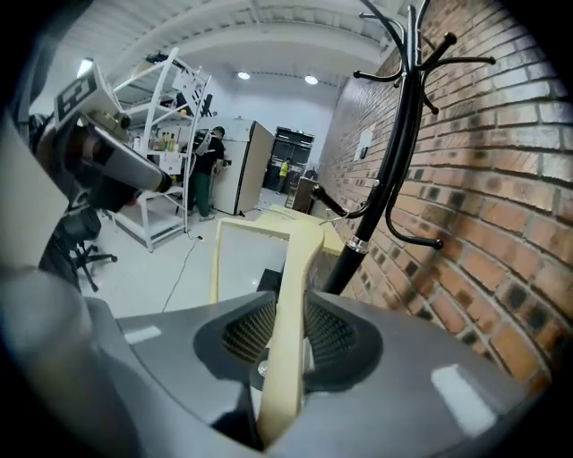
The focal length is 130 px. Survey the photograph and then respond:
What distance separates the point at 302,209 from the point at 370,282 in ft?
9.360

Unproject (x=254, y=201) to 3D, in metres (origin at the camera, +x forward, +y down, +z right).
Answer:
(3.264, -0.604, -0.829)

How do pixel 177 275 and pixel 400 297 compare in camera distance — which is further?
pixel 177 275

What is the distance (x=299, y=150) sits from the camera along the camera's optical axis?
451.5 centimetres

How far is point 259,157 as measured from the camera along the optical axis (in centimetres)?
261.5

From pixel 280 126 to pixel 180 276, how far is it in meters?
5.331

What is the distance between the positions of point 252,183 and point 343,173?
1.975 metres

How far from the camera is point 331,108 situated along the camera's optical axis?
395.6cm

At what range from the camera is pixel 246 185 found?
257.1 centimetres

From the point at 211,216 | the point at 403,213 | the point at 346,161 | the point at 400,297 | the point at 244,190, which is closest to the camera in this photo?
the point at 400,297

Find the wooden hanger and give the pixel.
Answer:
[298, 234]

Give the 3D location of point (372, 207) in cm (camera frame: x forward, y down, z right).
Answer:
(22.2, -3.5, 15.3)

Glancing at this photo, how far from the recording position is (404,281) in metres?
0.333

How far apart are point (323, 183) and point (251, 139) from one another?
1.547 meters

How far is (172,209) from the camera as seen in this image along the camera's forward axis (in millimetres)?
1787

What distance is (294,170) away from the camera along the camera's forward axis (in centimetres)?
471.7

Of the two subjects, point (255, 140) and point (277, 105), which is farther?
point (277, 105)

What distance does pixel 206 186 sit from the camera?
75.31 inches
